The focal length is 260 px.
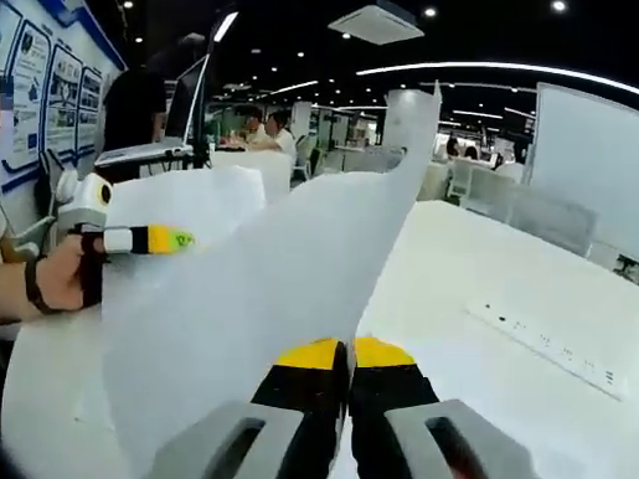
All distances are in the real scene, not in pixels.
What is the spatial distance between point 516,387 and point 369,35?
3.82 m

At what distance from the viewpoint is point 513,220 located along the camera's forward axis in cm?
78.5

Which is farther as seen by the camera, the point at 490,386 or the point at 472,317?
the point at 472,317

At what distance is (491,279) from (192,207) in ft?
1.57

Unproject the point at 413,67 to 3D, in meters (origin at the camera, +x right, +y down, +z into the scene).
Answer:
(1.652, -3.108, 3.769)

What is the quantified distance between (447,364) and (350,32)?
380.1 centimetres

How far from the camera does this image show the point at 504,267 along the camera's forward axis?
43.3 centimetres

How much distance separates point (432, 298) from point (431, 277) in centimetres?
6.3

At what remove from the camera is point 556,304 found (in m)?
0.30

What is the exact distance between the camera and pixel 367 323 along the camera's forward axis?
0.932 ft

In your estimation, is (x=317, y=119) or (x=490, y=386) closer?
(x=490, y=386)

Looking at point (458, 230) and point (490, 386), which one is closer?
point (490, 386)

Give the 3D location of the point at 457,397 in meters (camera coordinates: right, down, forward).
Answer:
(0.119, 0.146, 0.181)

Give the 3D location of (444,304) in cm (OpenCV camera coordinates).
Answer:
(16.9, 9.2, 32.2)

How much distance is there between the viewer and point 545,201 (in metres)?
0.67

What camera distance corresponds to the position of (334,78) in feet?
15.05

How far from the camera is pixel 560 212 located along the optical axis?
0.62 meters

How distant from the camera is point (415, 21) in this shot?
2.19 m

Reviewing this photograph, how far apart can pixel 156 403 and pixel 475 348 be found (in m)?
0.32

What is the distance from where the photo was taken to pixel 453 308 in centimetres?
31.3

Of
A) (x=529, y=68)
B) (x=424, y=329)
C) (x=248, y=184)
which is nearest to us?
(x=424, y=329)

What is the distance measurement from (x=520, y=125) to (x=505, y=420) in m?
2.89

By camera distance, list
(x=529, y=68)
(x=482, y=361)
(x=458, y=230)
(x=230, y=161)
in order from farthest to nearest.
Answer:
(x=529, y=68) > (x=230, y=161) > (x=458, y=230) > (x=482, y=361)
